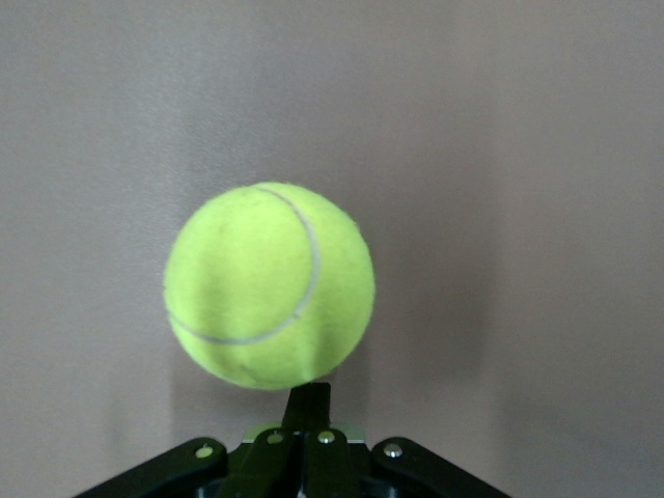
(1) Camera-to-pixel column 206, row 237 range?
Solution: 105 millimeters
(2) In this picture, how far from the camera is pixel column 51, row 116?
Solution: 143 millimeters
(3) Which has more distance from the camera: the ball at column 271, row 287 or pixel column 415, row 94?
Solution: Pixel column 415, row 94
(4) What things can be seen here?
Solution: A tennis ball, a black gripper with screws, a grey surface
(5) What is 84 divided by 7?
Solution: 84 divided by 7 is 12.
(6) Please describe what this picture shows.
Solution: A bright yellow-green tennis ball with a pale curved seam sits at the tip of a black gripper, in front of a plain grey surface with soft shadows.
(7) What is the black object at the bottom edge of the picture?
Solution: It looks like the robot's or hand-held tool's own gripper, with shiny screws in it.
